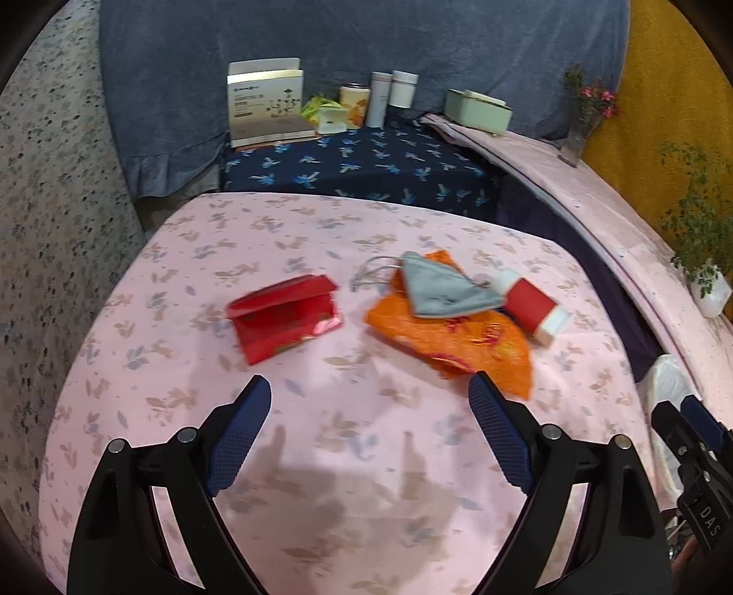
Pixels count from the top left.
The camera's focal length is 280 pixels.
From this vantage point, how far off is the crumpled orange wrapper at 454,334?

It's 0.199 m away.

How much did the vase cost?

I can't tell from the photo.

Pick the nearer of the pink flowered tablecloth at 347,458 and the opened red carton at 283,316.

The pink flowered tablecloth sits closer.

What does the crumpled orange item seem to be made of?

It seems to be made of thin plastic.

Let me know the depth of the spot at pixel 156,372.

It's roughly 0.192 m from the lens.

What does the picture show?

Two black gripper fingers reach over a table with a leaf-patterned cloth, where a few small items lie, with more boxes, containers and plants behind.

What depth does the camera see the grey face mask at 440,289 at?

0.213 m from the camera.

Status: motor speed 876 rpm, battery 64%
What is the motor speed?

876 rpm

